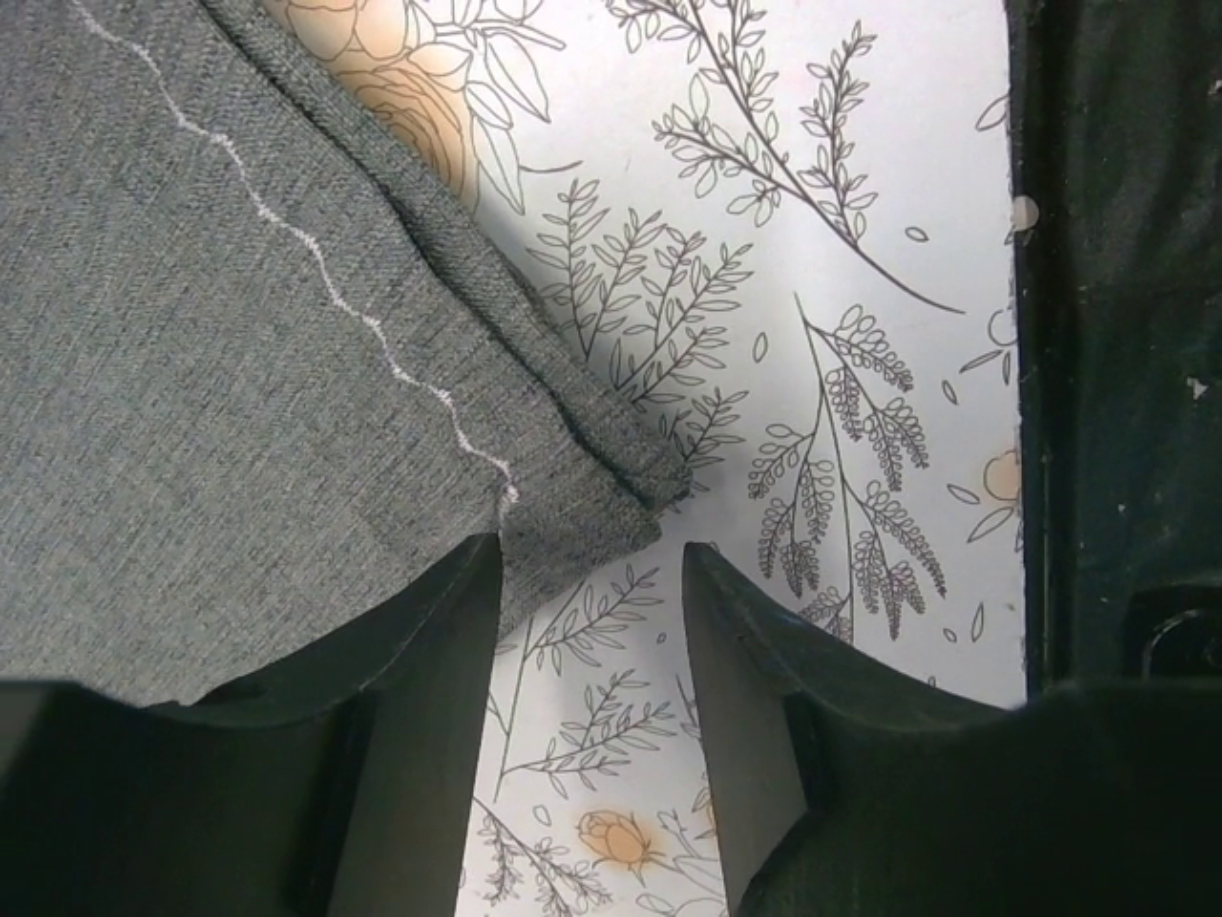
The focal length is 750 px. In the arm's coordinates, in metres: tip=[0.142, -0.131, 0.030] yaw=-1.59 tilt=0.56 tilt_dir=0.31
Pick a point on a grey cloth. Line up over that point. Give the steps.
Grey cloth: at (281, 381)
Going straight down, the gripper lands at: (593, 547)
Offset right in the picture ~ -0.071 m
Offset up in the picture ~ 0.030 m
Picture right, in the arm's axes = (cos(yaw), sin(yaw)) = (cos(-1.59), sin(-1.59)) = (-0.019, -1.000)
Picture up, in the arm's axes = (-sin(yaw), cos(yaw)) = (1.000, -0.019)
Move = offset right * picture right + offset up * picture up = -0.071 * (-0.019, -1.000) + 0.030 * (1.000, -0.019) = (0.031, 0.070) m
Target = tip + move = (0.142, -0.131) + (0.031, 0.070) = (0.173, -0.061) m
Length of the move = sqrt(0.031**2 + 0.070**2) = 0.077 m
Lined up before moving (within 0.02 m)? 0.077 >= 0.02, so no
